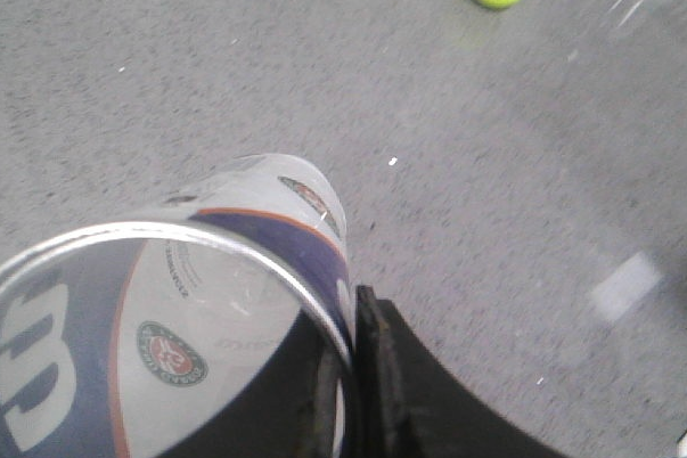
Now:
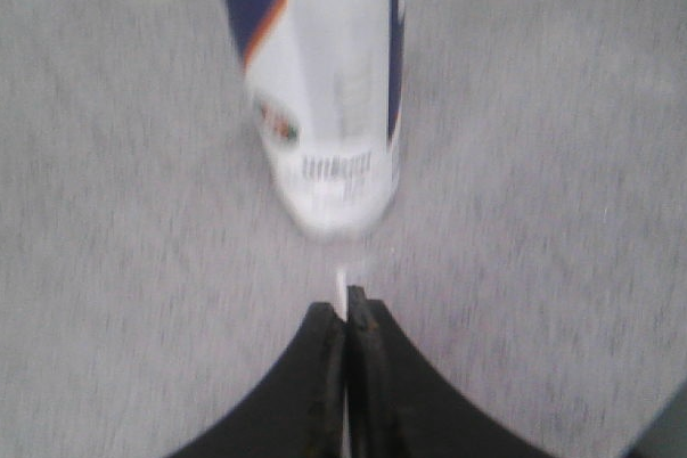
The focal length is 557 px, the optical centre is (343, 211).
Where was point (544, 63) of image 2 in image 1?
[514, 203]
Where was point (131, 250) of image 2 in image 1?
hidden
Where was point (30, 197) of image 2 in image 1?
out of view
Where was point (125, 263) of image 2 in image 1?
hidden
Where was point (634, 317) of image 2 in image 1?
out of view
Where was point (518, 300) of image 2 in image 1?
hidden
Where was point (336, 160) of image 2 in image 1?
hidden
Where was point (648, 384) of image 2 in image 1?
out of view
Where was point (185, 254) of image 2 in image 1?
hidden
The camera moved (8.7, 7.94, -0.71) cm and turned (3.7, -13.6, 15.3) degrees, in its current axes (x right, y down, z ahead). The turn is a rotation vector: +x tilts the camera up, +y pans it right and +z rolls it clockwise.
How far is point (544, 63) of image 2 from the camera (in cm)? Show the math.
Match in image 1: (514, 203)
Lens distortion: small
Corrected for the turn = (514, 203) rotated by (-3.7, 13.6, -15.3) degrees = (667, 171)
Shift in x = 667 − 544 = 123 px
Pixels from centre = 667 − 343 = 324 px
Depth = (focal length × move right − pixels from centre × move ahead) / shift = (557 × 8.7 − 324 × (-0.71)) / 123 = (4845.9 − (-230.04)) / 123 = 5075.94 / 123 = 41.3 cm
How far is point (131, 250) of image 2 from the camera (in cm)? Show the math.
Match in image 1: hidden, so can't triangulate
Depth ≈ 35.4 cm
